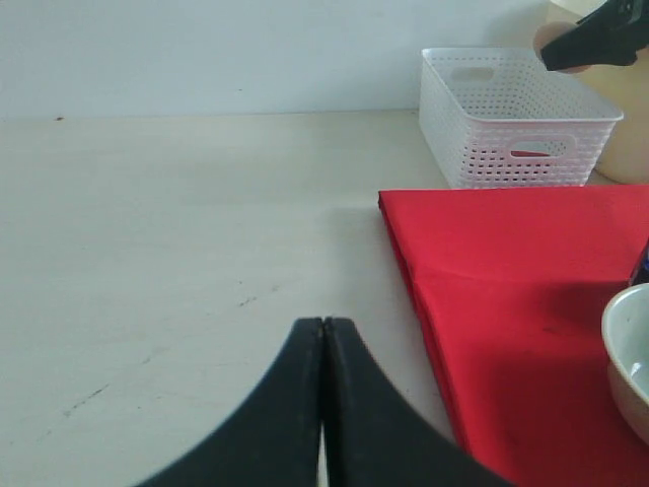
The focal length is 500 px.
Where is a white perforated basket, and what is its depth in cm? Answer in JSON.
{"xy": [505, 122], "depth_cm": 44.3}
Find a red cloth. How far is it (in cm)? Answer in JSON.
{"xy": [512, 271], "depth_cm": 39.3}
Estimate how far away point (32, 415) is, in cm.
30.2
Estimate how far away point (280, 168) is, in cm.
55.4
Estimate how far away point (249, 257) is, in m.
0.42
